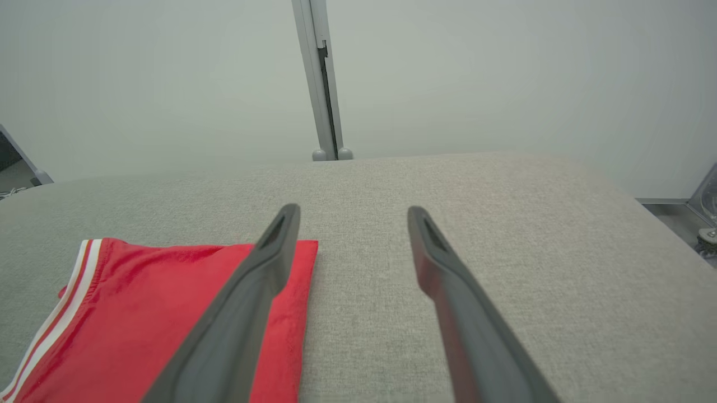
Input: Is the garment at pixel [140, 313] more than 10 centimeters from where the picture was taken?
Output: yep
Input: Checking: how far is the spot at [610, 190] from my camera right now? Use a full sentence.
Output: The spot at [610, 190] sits 33.4 centimeters from the camera.
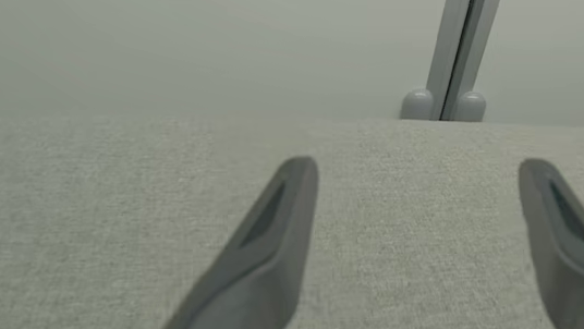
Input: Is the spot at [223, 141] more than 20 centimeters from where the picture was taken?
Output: yep
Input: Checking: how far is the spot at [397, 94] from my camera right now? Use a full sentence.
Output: The spot at [397, 94] sits 63.5 centimeters from the camera.
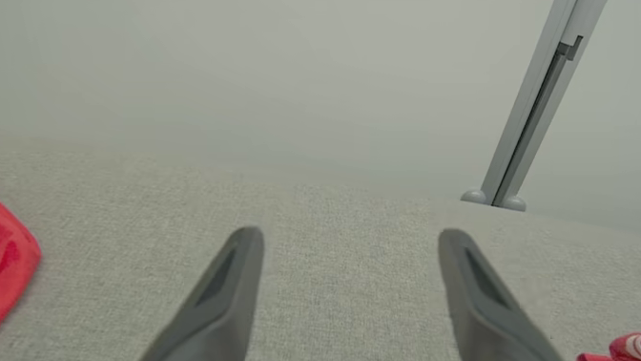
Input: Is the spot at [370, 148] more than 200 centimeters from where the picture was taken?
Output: nope
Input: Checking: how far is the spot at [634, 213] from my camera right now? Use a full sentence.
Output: The spot at [634, 213] sits 73.9 centimeters from the camera.
